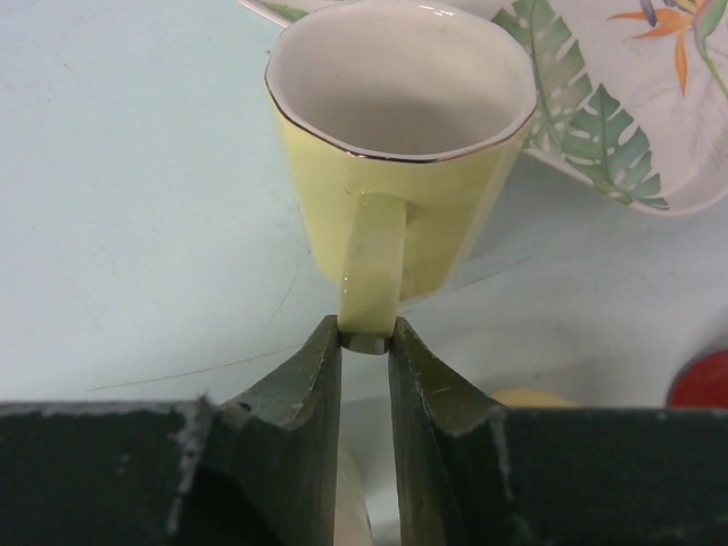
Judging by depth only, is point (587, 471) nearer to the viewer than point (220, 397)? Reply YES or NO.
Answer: YES
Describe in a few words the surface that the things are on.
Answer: A pale, scratched flat surface
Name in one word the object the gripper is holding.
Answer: Mug
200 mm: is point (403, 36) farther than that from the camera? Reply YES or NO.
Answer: NO
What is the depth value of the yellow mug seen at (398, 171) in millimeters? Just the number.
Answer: 124
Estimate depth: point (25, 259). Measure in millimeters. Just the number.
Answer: 239
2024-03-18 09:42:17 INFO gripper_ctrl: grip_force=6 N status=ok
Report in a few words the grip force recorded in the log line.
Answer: 6 N
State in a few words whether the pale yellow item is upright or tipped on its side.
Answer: Upright
